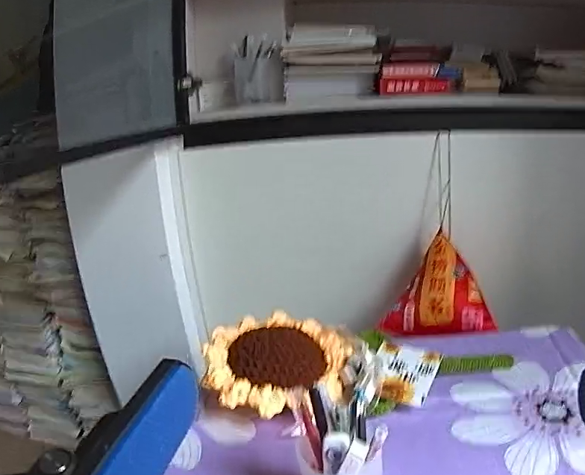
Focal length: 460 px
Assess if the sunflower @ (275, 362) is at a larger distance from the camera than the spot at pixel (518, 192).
No
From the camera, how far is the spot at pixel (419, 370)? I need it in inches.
~22.7in
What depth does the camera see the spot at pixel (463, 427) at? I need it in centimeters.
~48.9cm
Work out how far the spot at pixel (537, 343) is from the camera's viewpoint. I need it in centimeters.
~62.8cm
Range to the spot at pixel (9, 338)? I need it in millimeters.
~1137mm
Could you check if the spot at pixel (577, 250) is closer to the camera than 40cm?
No
